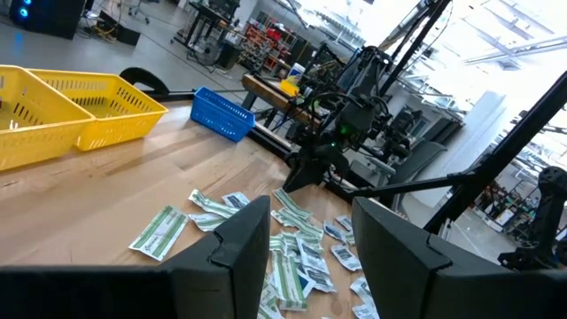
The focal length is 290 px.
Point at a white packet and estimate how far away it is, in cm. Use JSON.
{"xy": [347, 258], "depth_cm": 49.6}
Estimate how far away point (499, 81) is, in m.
3.780
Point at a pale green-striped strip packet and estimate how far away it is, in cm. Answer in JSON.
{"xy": [156, 239], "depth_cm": 30.7}
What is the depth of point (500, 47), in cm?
371.3
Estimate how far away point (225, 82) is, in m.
4.179
